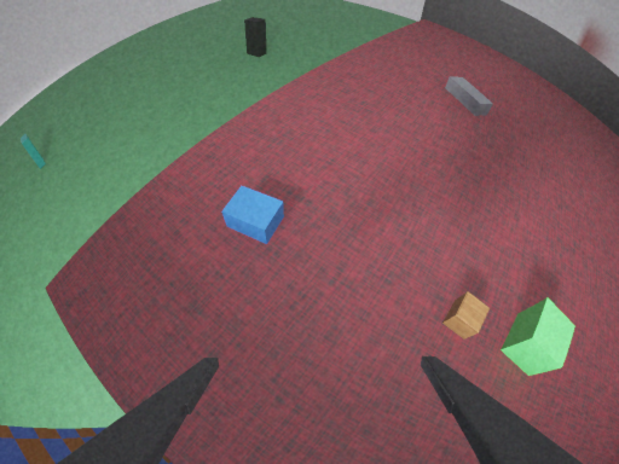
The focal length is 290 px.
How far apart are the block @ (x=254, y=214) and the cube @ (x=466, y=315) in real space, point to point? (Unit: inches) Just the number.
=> 7
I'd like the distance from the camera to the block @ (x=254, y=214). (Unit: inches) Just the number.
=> 9
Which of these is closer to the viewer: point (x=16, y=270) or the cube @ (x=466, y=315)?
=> cube @ (x=466, y=315)
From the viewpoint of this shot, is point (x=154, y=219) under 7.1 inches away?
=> No.
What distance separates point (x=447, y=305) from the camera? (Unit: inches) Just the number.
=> 9
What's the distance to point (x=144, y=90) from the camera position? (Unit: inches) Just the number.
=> 76
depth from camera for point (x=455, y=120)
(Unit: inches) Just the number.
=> 15
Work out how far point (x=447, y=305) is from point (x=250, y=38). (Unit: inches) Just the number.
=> 103
